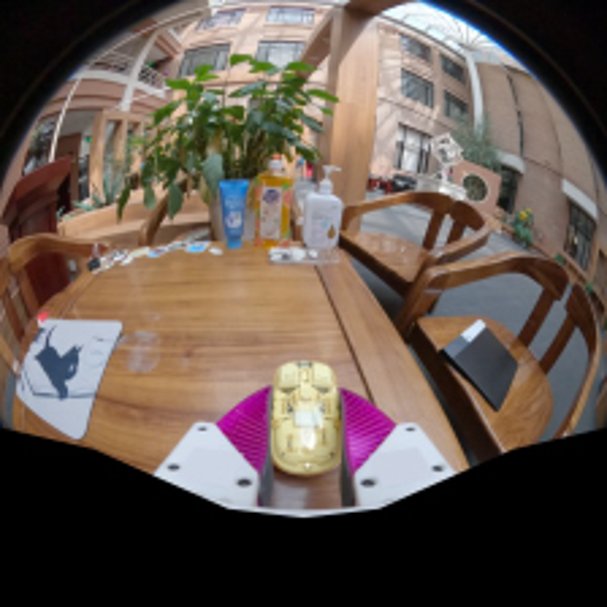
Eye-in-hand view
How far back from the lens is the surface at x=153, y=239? Approximately 81.0 centimetres.
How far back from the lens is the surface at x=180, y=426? Approximately 18.2 centimetres.
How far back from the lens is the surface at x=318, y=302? Approximately 38.0 centimetres.
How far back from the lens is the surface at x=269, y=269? Approximately 45.9 centimetres.
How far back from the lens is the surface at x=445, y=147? Approximately 426.3 centimetres.
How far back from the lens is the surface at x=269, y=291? Approximately 39.4 centimetres.
